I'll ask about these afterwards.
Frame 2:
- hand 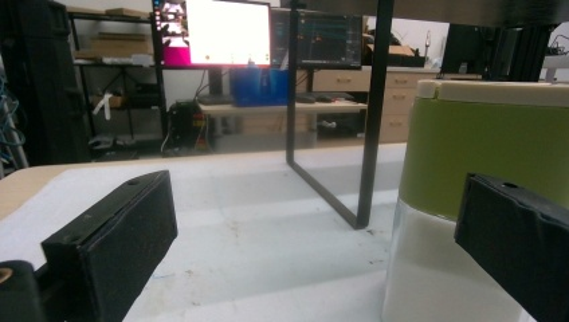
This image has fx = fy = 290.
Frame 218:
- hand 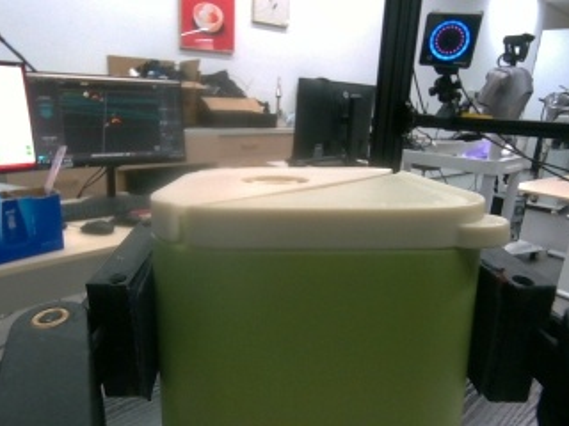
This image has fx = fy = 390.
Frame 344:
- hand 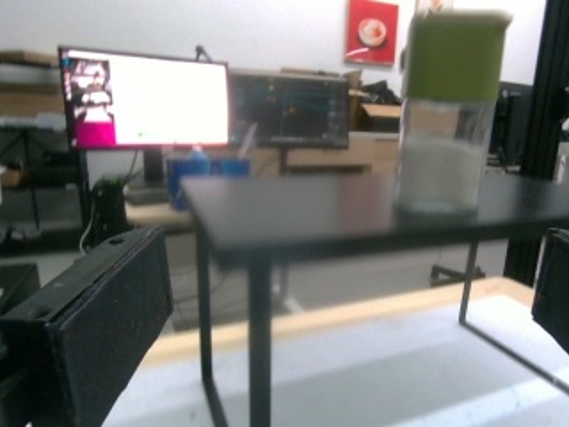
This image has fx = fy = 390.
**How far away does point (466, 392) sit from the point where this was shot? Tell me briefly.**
Close to 15.5 inches.

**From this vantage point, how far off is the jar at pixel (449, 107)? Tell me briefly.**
Looks like 9.5 inches.

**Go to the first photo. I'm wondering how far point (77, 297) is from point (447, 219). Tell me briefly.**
Just about 4.9 inches.

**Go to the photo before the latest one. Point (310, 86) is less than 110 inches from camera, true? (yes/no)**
yes

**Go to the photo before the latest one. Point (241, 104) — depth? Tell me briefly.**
About 112.7 inches.

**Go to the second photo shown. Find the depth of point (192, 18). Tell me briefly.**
Roughly 113.2 inches from the viewpoint.

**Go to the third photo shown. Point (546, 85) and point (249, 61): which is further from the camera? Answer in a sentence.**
Point (249, 61) is more distant.

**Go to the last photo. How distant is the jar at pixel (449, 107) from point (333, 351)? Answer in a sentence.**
It's about 13.0 inches.

